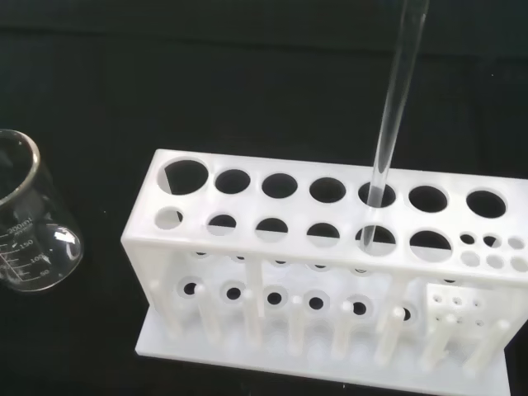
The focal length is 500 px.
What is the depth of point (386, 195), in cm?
29.6
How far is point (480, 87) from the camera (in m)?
0.479
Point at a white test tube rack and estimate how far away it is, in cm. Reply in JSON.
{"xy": [246, 256], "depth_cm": 27.3}
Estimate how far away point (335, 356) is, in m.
0.315
